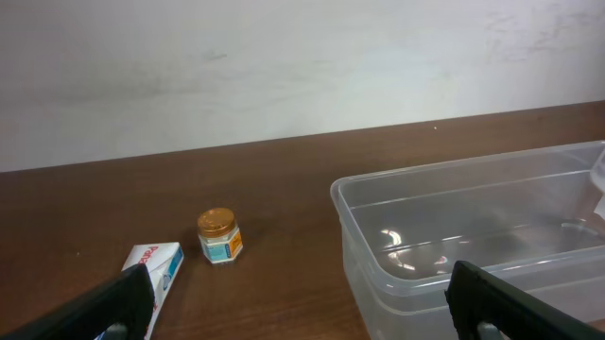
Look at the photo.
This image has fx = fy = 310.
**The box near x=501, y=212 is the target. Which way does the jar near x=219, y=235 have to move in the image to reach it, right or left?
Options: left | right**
right

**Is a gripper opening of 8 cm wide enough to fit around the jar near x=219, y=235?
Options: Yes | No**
Yes

